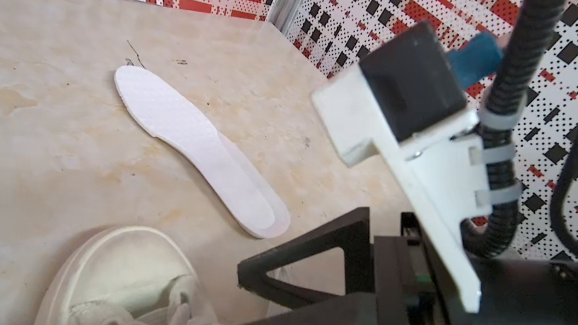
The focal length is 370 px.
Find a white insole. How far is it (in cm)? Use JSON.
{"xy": [163, 112], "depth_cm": 39.0}
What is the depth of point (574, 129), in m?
0.501
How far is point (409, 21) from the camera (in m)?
0.625
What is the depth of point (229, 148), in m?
0.395
